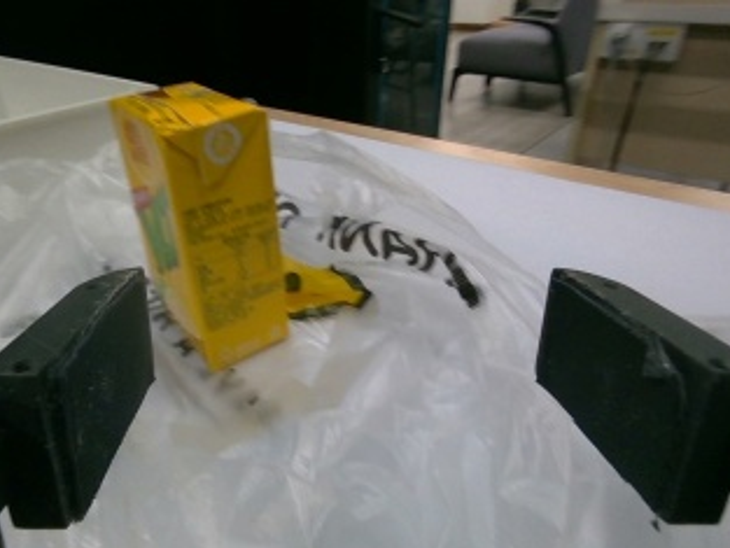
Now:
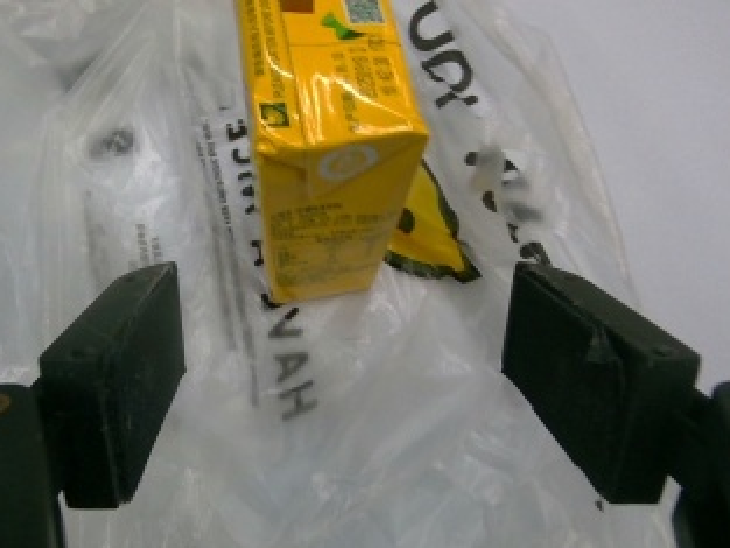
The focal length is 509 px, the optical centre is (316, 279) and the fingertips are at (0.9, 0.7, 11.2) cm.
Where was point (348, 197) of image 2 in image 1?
[234, 188]
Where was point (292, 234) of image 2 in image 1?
[203, 235]
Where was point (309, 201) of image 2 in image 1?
[206, 196]
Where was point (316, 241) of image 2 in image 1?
[223, 243]
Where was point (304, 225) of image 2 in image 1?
[209, 223]
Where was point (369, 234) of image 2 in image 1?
[261, 230]
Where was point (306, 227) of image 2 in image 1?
[212, 226]
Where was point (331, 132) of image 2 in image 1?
[203, 118]
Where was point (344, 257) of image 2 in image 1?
[251, 269]
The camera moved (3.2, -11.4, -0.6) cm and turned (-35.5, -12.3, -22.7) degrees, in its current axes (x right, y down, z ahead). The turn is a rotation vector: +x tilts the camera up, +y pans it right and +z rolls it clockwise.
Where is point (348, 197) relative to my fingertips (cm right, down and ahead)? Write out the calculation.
In image 1: (234, 188)
Lens distortion: small
With the camera's turn undone = (234, 188) rotated by (35.5, 12.3, 22.7) degrees = (475, -245)
Shift in y = -245 − 197 = -442 px
Pixels from centre = -245 − 279 = -524 px
Depth = (focal length × move down − pixels from centre × move ahead) / shift = (509 × (-11.4) − (-524) × (-0.6)) / (-442) = (-5802.6 − 314.4) / (-442) = -6117 / (-442) = 13.8 cm
Right of the camera = (x − centre x) × depth / focal length = (348 − 316) × 13.8 / 509 = 0.9 cm
Down from the camera = (y − centre y) × depth / focal length = (197 − 279) × 13.8 / 509 = -2.2 cm
From the fingertips = (right, down, depth) − fingertips = (0.9, -2.2, 13.8) − (0.9, 0.7, 11.2) = (0.0, -2.9, 2.6) cm
Between the fingers? no
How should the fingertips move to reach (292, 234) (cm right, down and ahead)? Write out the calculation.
In image 1: (203, 235)
Lens distortion: small
With the camera's turn undone = (203, 235) rotated by (35.5, 12.3, 22.7) degrees = (407, -175)
Shift in y = -175 − 234 = -409 px
Pixels from centre = -175 − 279 = -454 px
Depth = (focal length × move down − pixels from centre × move ahead) / shift = (509 × (-11.4) − (-454) × (-0.6)) / (-409) = (-5802.6 − 272.4) / (-409) = -6075 / (-409) = 14.9 cm
Right of the camera = (x − centre x) × depth / focal length = (292 − 316) × 14.9 / 509 = -0.7 cm
Down from the camera = (y − centre y) × depth / focal length = (234 − 279) × 14.9 / 509 = -1.3 cm
From the fingertips = (right, down, depth) − fingertips = (-0.7, -1.3, 14.9) − (0.9, 0.7, 11.2) = (-1.6, -2.0, 3.7) cm
Between the fingers? no
